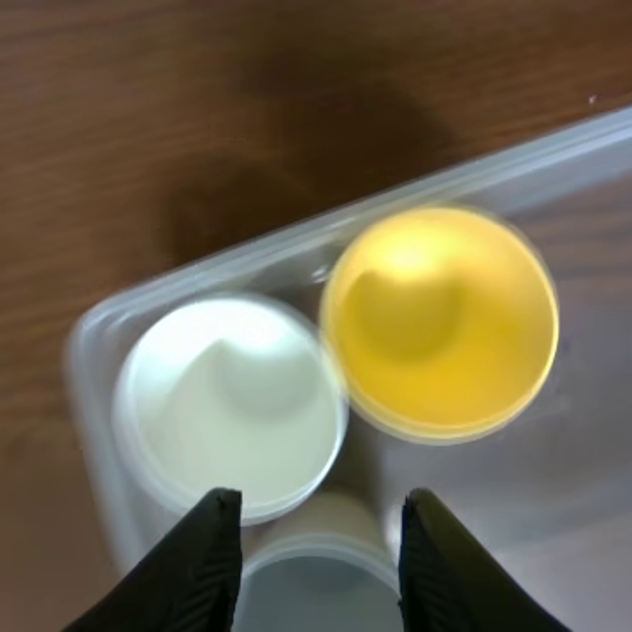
What's the sideways correction so the jaws line up with the yellow cup at 438,313? (Unit: mm)
right: 47
Q: lateral offset of the white cup at 230,392 from the end effector's fingertips. (Unit: mm)
left: 27
